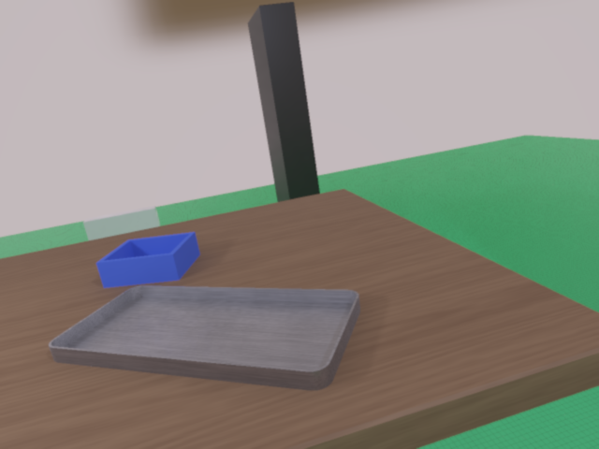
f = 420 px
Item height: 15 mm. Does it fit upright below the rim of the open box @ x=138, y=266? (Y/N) Y
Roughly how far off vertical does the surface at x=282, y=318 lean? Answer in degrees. ~90°
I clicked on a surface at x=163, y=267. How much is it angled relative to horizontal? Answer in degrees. ~90°
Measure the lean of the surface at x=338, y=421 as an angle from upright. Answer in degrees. ~90°
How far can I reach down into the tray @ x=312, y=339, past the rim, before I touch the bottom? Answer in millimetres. ~13 mm
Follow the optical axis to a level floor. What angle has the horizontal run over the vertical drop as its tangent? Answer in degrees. ~73°
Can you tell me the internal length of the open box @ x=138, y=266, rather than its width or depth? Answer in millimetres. ~83 mm
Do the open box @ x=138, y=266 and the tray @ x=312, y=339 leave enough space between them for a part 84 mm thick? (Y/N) N
